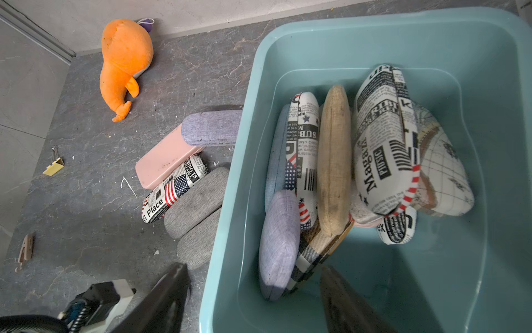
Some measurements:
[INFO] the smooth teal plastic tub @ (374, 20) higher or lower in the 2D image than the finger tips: Higher.
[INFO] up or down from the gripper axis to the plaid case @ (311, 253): Down.
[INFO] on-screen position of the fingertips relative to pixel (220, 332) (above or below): Above.
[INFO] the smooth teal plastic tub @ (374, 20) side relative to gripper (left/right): Right.
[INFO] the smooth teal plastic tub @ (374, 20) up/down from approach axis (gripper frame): Up 12.6 cm.
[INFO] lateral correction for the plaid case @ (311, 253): Right.
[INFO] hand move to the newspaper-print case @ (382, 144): Right 10.3 cm; up 3.5 cm; forward 8.3 cm.
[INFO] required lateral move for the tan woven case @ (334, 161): Right.
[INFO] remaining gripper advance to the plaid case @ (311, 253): 11.1 cm.
